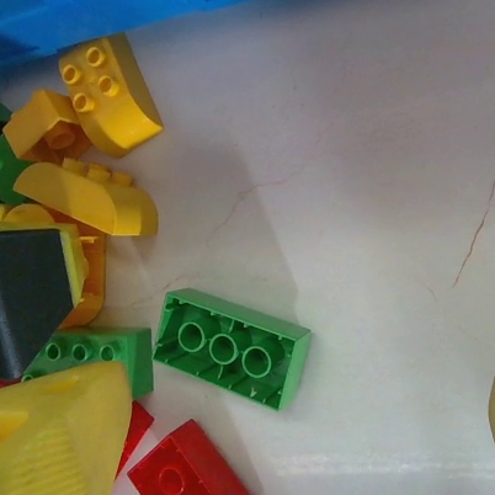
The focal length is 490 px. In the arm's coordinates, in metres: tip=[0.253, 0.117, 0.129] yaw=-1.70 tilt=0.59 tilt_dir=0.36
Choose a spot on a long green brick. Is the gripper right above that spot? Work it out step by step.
Long green brick: at (234, 351)
Where the gripper would land: (393, 307)
Error right in the picture ≈ -0.064 m
Error up in the picture ≈ -0.018 m
Picture right, in the arm's axes = (cos(yaw), sin(yaw)) = (cos(-1.70), sin(-1.70)) = (-0.129, -0.992)
Picture up, in the arm's axes = (-sin(yaw), cos(yaw)) = (0.992, -0.129)
Move = error right × picture right + error up × picture up = -0.064 × (-0.129, -0.992) + (-0.018) × (0.992, -0.129) = (-0.010, 0.066) m
Target = tip + move = (0.253, 0.117) + (-0.010, 0.066) = (0.243, 0.183) m
Length of the move = √((-0.010)² + 0.066²) = 0.067 m
Lined up (within 0.02 m)? 0.067 ≥ 0.02, so no
